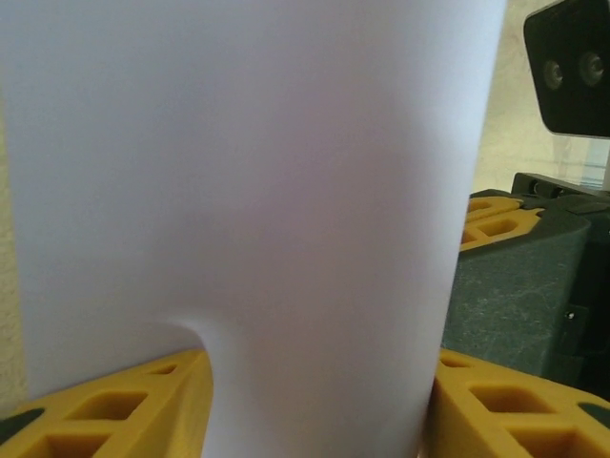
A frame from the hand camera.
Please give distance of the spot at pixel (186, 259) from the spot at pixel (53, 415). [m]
roughly 0.034 m
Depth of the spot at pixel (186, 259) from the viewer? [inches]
roughly 2.9 in
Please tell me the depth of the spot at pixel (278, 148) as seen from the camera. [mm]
roughly 68 mm
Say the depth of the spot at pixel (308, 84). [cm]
roughly 6.5 cm
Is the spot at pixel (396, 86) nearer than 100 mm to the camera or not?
yes
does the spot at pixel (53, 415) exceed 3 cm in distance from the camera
yes
